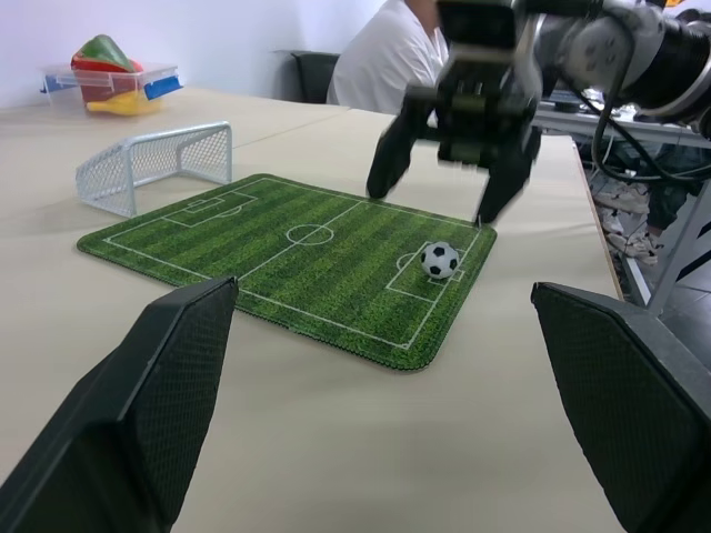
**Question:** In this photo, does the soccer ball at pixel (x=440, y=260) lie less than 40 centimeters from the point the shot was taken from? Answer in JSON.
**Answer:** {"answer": true}

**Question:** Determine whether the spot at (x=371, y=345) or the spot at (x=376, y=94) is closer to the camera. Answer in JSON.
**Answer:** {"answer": "spot at (x=371, y=345)"}

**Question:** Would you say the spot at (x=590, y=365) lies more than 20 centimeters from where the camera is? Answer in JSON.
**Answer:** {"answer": false}

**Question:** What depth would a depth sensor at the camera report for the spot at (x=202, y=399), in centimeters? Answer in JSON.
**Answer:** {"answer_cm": 8.0}

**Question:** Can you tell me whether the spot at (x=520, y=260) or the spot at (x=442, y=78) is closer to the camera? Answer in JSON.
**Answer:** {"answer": "spot at (x=442, y=78)"}

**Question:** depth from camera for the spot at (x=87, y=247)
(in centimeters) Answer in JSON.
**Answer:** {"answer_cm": 27.6}

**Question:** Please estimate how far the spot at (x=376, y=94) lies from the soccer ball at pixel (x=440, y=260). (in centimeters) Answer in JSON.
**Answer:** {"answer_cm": 98.6}

